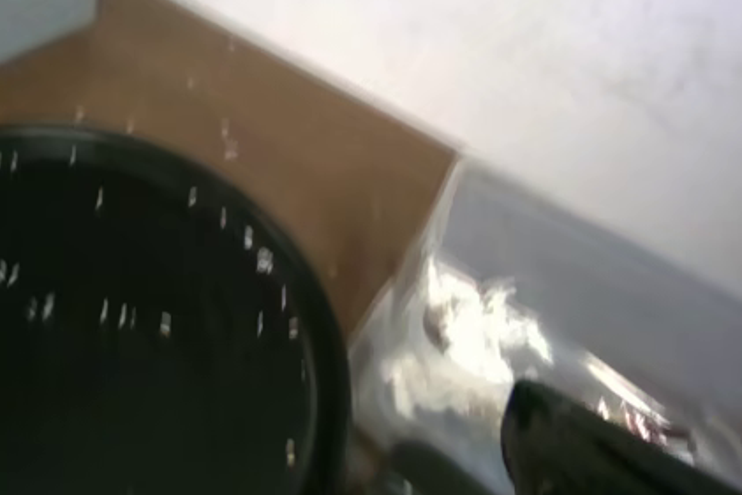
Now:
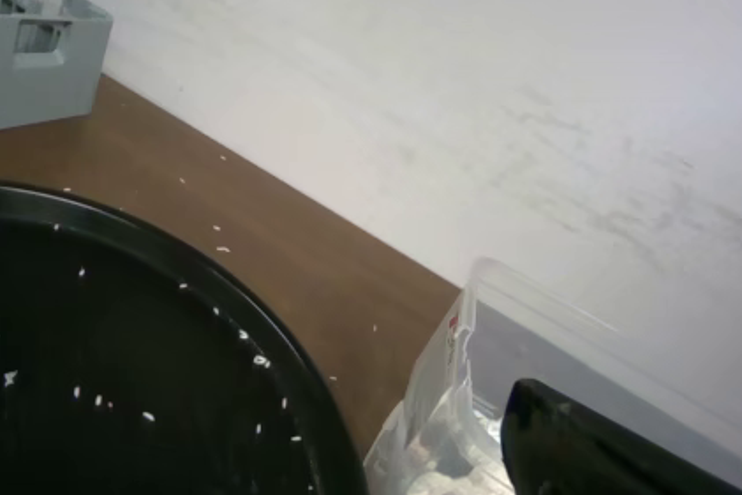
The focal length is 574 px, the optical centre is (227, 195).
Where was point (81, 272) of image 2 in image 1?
[99, 202]
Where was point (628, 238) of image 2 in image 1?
[639, 104]
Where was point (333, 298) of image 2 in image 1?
[338, 189]
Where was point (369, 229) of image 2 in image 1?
[380, 107]
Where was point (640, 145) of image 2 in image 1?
[659, 7]
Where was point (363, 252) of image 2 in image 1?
[372, 133]
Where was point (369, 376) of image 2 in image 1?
[366, 263]
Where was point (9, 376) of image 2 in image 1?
[49, 301]
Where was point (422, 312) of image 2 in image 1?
[423, 186]
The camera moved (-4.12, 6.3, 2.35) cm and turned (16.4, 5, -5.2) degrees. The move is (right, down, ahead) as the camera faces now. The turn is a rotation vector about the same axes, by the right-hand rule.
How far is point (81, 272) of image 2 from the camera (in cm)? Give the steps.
In image 1: (99, 202)
Lens distortion: small
With the camera's turn undone = (99, 202) rotated by (-16.4, -5, 5.2) degrees = (30, 359)
Shift in y = 359 - 272 = 87 px
Pixels from centre = 359 - 195 = 164 px
Depth = (focal length · move down - pixels from centre · move ahead) / shift = (574 · 6.3 - 164 · 2.35) / 87 = (3616.2 - 385.4) / 87 = 3230.8 / 87 = 37.1 cm
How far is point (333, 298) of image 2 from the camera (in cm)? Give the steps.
In image 1: (338, 189)
Lens distortion: small
With the camera's turn undone = (338, 189) rotated by (-16.4, -5, 5.2) degrees = (282, 365)
Shift in y = 365 - 298 = 67 px
Pixels from centre = 365 - 195 = 170 px
Depth = (focal length · move down - pixels from centre · move ahead) / shift = (574 · 6.3 - 170 · 2.35) / 67 = (3616.2 - 399.5) / 67 = 3216.7 / 67 = 48.0 cm
